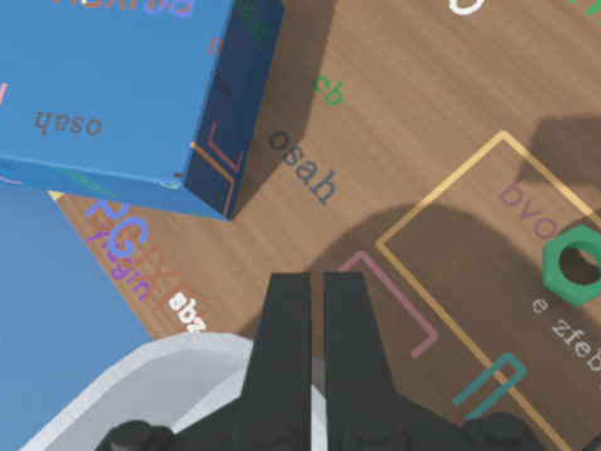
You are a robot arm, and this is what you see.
estimated depth of the nut at pixel (596,249) (millimeters) = 175
viewer distance to the box at pixel (103,95) (millimeters) = 189
distance from camera to the surface at (458,73) (millimeters) = 206
